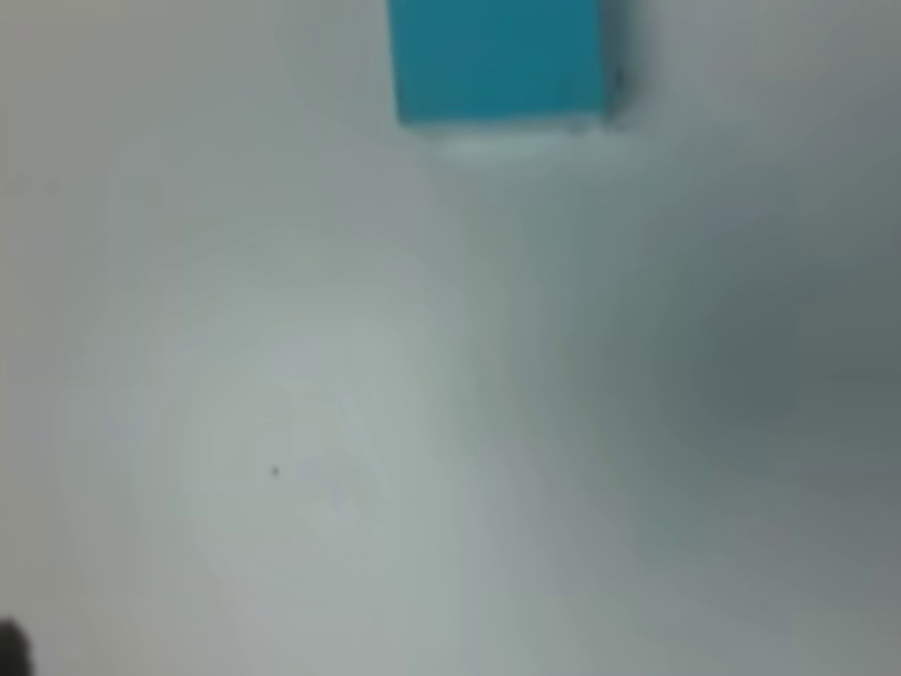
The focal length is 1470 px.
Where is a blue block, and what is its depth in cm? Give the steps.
Location: (495, 3)
Edge pixels: (387, 21), (602, 3)
Span in pixels = √((602 − 387)² + (21 − 3)²) = 216 px
Real span ≈ 4.1 cm
Depth = focal length × real span ÷ span in pixels = 1470 × 4.1 ÷ 216 = 27.9 cm
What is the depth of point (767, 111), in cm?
31.5
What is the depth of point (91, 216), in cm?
33.2
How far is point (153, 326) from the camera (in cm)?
33.2
